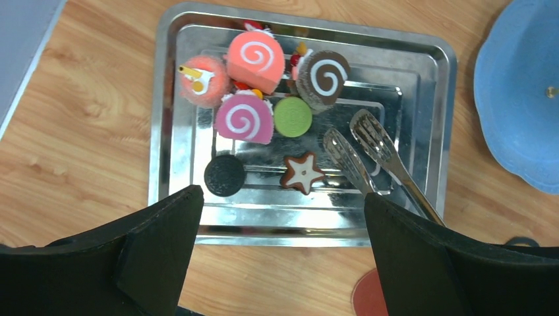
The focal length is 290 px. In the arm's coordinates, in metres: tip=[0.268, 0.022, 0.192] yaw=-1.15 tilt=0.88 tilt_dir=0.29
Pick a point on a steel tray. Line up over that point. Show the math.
Steel tray: pixel (401, 83)
Where the gripper would land: (261, 176)
Gap right in the picture ~ 0.168 m
Gap up in the picture ~ 0.116 m
Picture right, in the arm's axes = (cos(yaw), sin(yaw)) = (cos(-1.15), sin(-1.15)) = (0.408, -0.913)
Picture up, in the arm's axes = (-sin(yaw), cos(yaw)) = (0.913, 0.408)
Move = gap right * picture right + gap up * picture up = 0.168 * (0.408, -0.913) + 0.116 * (0.913, 0.408) = (0.174, -0.106) m
Goal = tip + move = (0.268, 0.022) + (0.174, -0.106) = (0.442, -0.084) m
Distance to move = sqrt(0.174**2 + (-0.106)**2) = 0.204 m
Lined up before the move (within 0.02 m)? 0.204 >= 0.02, so no
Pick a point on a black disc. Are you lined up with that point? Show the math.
Black disc: pixel (224, 174)
Where the gripper would land: (261, 176)
Gap right in the picture ~ -0.041 m
Gap up in the picture ~ 0.003 m
Picture right, in the arm's axes = (cos(yaw), sin(yaw)) = (cos(-1.15), sin(-1.15)) = (0.408, -0.913)
Picture up, in the arm's axes = (-sin(yaw), cos(yaw)) = (0.913, 0.408)
Move = gap right * picture right + gap up * picture up = -0.041 * (0.408, -0.913) + 0.003 * (0.913, 0.408) = (-0.014, 0.039) m
Goal = tip + move = (0.268, 0.022) + (-0.014, 0.039) = (0.254, 0.061) m
Distance to move = sqrt((-0.014)**2 + 0.039**2) = 0.041 m
Lined up (within 0.02 m)? 0.041 >= 0.02, so no
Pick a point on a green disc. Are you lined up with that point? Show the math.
Green disc: pixel (292, 110)
Where the gripper would land: (261, 176)
Gap right in the picture ~ 0.033 m
Gap up in the picture ~ 0.075 m
Picture right, in the arm's axes = (cos(yaw), sin(yaw)) = (cos(-1.15), sin(-1.15)) = (0.408, -0.913)
Picture up, in the arm's axes = (-sin(yaw), cos(yaw)) = (0.913, 0.408)
Move = gap right * picture right + gap up * picture up = 0.033 * (0.408, -0.913) + 0.075 * (0.913, 0.408) = (0.082, 0.000) m
Goal = tip + move = (0.268, 0.022) + (0.082, 0.000) = (0.350, 0.022) m
Distance to move = sqrt(0.082**2 + 0.000**2) = 0.082 m
Lined up (within 0.02 m)? 0.082 >= 0.02, so no
